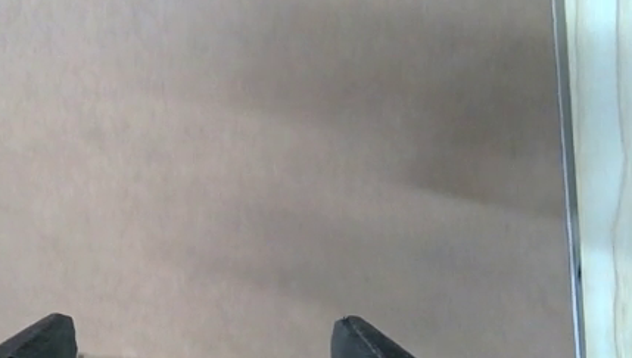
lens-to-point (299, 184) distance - 8.1 in
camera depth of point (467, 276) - 7.9 in
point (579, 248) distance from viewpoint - 7.2 in
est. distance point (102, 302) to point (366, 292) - 5.0 in
